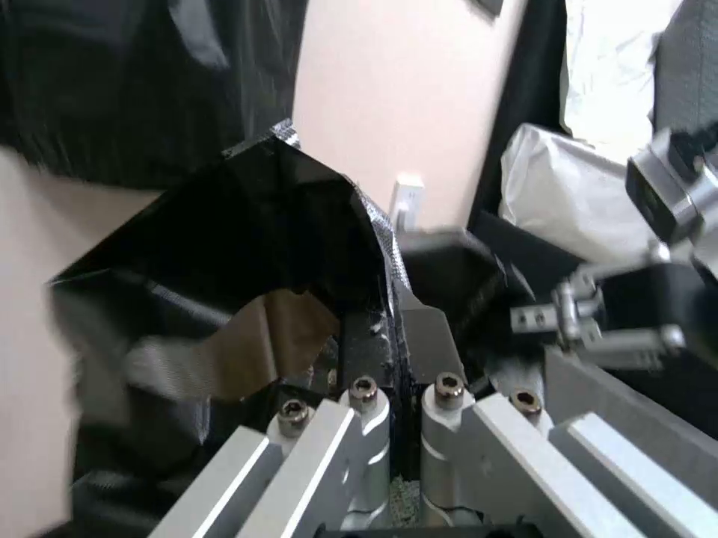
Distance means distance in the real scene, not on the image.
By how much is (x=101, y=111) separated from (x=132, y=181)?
0.152 feet

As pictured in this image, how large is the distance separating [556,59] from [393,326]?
3.202 feet

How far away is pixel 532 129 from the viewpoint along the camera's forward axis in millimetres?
892

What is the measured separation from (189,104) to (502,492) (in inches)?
12.07

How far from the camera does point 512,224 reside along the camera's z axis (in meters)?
0.935

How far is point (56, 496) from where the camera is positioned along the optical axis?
416 mm

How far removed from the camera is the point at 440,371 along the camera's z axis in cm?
11.4

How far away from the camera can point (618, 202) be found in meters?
0.798

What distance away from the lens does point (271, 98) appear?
38.5 cm

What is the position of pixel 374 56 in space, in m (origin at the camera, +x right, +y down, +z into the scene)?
(0.024, -0.249, 0.559)

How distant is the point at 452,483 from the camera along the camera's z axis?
0.330ft

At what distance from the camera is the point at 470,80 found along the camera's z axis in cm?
77.5

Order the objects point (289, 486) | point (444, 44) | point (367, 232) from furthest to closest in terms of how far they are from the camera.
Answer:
point (444, 44) → point (367, 232) → point (289, 486)

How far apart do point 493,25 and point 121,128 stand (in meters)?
0.750

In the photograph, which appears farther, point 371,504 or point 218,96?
point 218,96

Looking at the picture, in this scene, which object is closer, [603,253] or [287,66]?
[287,66]

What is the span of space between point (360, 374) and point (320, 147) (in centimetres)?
45.6

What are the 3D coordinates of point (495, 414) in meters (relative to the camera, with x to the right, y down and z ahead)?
(0.032, 0.025, 0.086)

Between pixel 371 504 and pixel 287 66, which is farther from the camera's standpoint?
pixel 287 66

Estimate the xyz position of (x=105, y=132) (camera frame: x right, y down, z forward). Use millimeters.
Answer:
(-197, -82, 281)

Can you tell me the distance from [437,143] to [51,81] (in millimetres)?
639

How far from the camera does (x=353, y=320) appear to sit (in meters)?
0.140

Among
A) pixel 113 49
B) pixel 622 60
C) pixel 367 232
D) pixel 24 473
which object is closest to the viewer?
pixel 367 232
